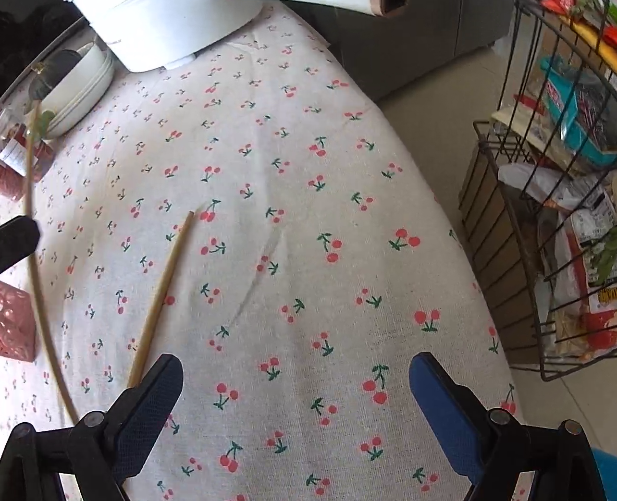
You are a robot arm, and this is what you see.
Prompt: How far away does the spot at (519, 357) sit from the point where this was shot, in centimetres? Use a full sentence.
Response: The spot at (519, 357) appears at a camera distance of 24.9 centimetres.

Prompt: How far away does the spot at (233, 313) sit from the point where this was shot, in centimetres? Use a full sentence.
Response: The spot at (233, 313) appears at a camera distance of 15.9 centimetres.

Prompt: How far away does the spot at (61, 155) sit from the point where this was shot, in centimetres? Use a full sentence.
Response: The spot at (61, 155) appears at a camera distance of 28.4 centimetres.

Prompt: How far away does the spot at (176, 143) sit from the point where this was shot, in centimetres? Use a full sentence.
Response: The spot at (176, 143) appears at a camera distance of 23.0 centimetres.

